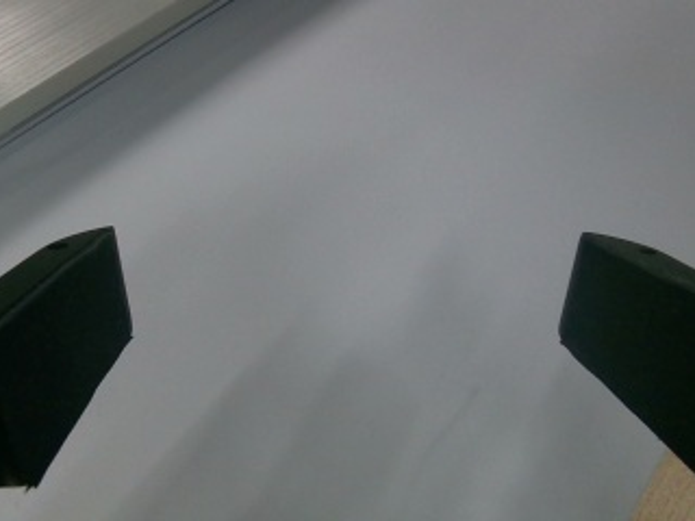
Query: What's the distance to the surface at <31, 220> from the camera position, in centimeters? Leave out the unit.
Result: 16.3
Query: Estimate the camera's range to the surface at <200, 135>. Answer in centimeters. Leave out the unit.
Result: 18.5
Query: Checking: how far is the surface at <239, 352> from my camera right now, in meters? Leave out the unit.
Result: 0.140
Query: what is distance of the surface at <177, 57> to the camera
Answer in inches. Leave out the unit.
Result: 8.2
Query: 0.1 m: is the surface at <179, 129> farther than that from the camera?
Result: yep
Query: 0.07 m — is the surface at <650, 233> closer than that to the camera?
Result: nope
